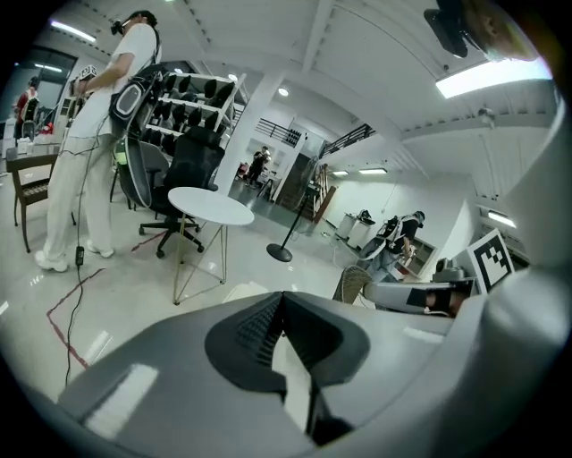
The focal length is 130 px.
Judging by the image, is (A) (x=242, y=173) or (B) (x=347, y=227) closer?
(B) (x=347, y=227)

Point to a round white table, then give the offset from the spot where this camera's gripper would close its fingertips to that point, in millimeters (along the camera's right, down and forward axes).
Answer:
(210, 205), offset (-385, -164, 536)

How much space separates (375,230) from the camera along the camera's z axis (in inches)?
126.17

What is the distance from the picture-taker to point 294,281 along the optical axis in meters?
1.495

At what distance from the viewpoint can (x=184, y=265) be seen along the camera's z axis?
95.4 centimetres

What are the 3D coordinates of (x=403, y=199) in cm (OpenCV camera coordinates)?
(295.4, -65.7, 265.0)

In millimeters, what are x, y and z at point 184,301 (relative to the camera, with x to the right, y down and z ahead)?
(-647, 494, 701)

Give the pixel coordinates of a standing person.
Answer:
(89, 134)

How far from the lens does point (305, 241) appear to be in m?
2.366

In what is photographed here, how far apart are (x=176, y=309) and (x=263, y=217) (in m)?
1.741

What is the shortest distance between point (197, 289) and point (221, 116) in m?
1.736

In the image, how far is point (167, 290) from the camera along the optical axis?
694mm

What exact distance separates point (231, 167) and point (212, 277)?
152.5 cm

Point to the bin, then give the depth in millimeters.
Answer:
[247,288], 607 millimeters

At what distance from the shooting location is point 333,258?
2519 millimetres

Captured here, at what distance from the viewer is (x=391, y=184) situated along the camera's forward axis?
311.7 cm

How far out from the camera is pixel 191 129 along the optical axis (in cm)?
97.8

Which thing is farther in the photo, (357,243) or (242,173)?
(242,173)

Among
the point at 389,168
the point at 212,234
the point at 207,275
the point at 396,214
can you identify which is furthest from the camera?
the point at 389,168

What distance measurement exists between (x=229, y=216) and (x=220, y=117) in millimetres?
1376
